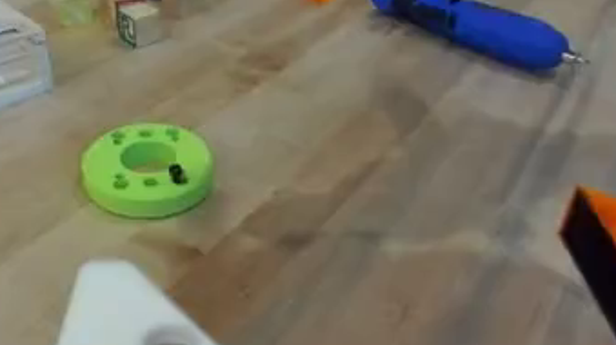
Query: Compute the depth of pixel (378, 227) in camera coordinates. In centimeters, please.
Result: Pixel (378, 227) lies at roughly 44 centimeters from the camera.
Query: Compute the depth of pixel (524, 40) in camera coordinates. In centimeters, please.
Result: Pixel (524, 40) lies at roughly 63 centimeters from the camera.
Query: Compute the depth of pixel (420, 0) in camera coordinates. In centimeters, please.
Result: Pixel (420, 0) lies at roughly 68 centimeters from the camera.
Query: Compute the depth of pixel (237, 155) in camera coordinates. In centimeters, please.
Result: Pixel (237, 155) lies at roughly 49 centimeters from the camera.
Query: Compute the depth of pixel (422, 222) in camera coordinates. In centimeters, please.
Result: Pixel (422, 222) lies at roughly 45 centimeters from the camera.
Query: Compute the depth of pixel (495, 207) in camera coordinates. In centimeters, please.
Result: Pixel (495, 207) lies at roughly 47 centimeters from the camera.
